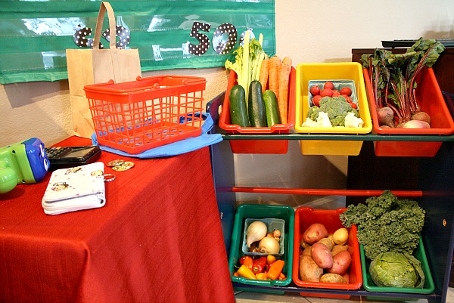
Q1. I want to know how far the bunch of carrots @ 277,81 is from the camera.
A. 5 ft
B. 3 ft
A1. A. 5 ft

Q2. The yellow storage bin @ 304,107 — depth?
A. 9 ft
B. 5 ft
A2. B. 5 ft

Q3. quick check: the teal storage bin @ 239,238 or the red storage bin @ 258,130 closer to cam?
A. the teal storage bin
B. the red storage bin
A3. B. the red storage bin

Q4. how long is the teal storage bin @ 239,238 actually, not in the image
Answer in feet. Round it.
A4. 1 ft.

